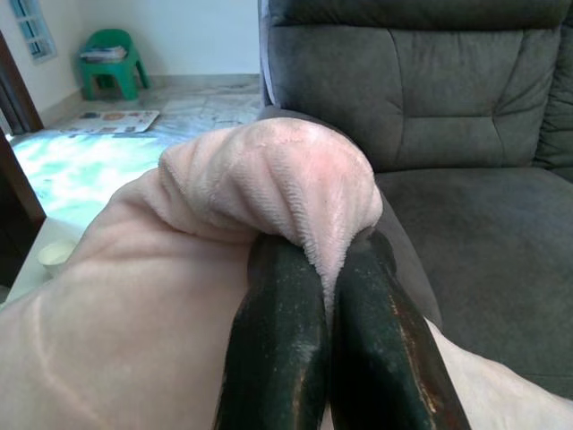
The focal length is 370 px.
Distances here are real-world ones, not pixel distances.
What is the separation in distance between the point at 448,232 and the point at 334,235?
2.132 feet

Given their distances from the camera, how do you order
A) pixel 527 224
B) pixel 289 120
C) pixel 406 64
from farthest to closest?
1. pixel 406 64
2. pixel 527 224
3. pixel 289 120

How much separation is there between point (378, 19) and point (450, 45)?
17.9 cm

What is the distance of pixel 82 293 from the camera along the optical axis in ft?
0.37

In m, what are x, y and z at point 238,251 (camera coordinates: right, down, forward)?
(-0.015, 0.011, 0.104)

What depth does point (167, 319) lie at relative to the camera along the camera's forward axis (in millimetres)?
109

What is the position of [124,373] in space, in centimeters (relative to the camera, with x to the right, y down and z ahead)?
(-4.8, 4.7, 10.4)

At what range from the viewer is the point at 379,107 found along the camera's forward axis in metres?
0.83

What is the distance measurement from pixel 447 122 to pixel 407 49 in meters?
0.19

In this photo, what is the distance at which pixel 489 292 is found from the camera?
1.808 ft

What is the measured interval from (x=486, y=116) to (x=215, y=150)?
93.4 cm

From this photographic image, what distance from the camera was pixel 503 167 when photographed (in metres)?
0.90

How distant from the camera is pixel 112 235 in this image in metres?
0.12

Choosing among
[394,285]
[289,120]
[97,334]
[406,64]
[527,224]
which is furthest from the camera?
[406,64]

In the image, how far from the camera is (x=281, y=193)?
73 millimetres

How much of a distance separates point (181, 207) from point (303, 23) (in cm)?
82.3

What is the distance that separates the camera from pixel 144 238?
0.384 feet

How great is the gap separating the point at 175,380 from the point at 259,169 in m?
0.07

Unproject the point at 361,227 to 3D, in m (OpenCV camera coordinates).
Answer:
(0.016, 0.003, 0.080)

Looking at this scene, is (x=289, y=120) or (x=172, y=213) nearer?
(x=289, y=120)

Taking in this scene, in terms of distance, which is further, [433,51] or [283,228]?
[433,51]

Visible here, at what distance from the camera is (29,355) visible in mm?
107

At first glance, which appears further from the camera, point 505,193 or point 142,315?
point 505,193
